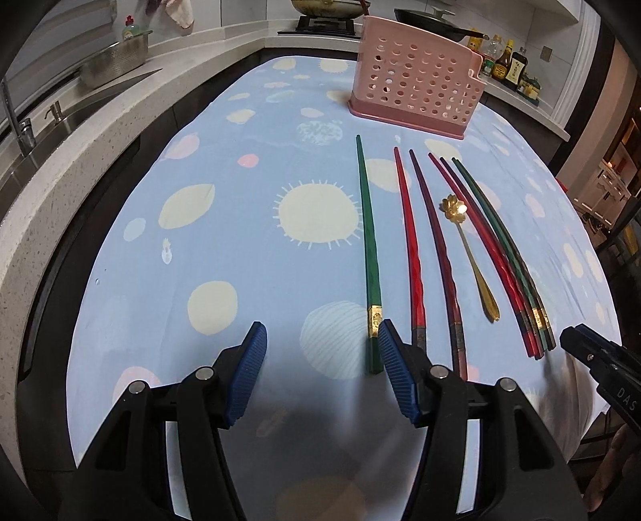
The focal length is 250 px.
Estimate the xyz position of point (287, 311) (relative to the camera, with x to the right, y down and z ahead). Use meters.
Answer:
(-0.019, 0.030, 0.138)

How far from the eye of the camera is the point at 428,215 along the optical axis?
0.631 ft

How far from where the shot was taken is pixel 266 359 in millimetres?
122

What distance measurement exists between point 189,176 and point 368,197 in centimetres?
15.9

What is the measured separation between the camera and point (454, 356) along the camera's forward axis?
12.9 cm

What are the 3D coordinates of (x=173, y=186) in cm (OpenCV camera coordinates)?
(-13.1, -6.5, 18.4)

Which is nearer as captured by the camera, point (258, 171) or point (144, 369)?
point (144, 369)

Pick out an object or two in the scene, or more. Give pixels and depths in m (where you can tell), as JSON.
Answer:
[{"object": "blue patterned tablecloth", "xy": [224, 224], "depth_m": 0.167}, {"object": "pink perforated utensil holder", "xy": [416, 88], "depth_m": 0.243}, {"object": "gold flower-bowl spoon", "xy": [473, 256], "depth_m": 0.175}, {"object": "tap", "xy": [24, 124]}, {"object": "steel colander", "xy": [116, 60]}]

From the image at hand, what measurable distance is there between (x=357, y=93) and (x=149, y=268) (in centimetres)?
30.5

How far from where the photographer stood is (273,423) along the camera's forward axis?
10.4 cm

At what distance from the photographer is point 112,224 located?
6.94 inches

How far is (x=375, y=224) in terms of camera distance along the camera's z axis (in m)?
0.18

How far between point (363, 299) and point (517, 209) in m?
0.24

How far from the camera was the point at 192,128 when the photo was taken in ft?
0.76

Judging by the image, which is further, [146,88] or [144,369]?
[146,88]

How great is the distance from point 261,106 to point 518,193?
0.36m

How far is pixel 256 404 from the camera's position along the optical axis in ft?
0.35

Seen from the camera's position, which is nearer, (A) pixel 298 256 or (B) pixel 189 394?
(B) pixel 189 394
